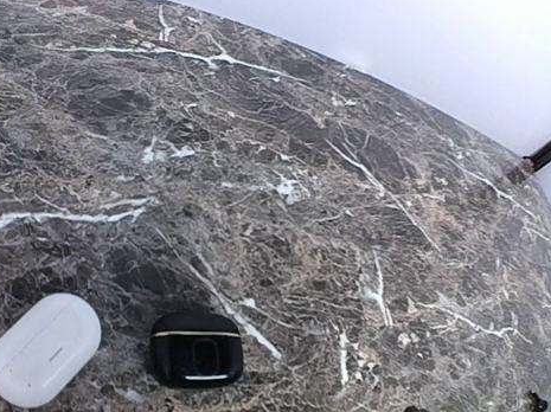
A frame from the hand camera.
Please report the distance between the lens and the surface at 380,174. Roughly is fine.
Answer:
Approximately 0.42 m.
How far is the surface at 493,51 away from the surface at 353,365? Roughly is fine.
Answer:
Approximately 0.56 m.
Please tell me the depth of the surface at 353,365 as seen from the camera. Roughly is fine.
Answer:
Approximately 0.28 m.
Assess if the surface at 168,20 is at a larger distance from the camera than the surface at 37,406.
Answer:
Yes.
Give the depth of the surface at 337,158 relative to the camera. Roughly is fine.
Answer:
Approximately 0.40 m.
What's the distance to the surface at 493,51 from the camera position? Roughly is fine.
Answer:
Approximately 0.57 m.
The surface at 287,256 — depth? Roughly is fine.
Answer:
Approximately 0.30 m.
Could you tell me how far apart the surface at 380,174 and the surface at 37,406 really are? Roughly is fine.
Answer:
Approximately 0.37 m.
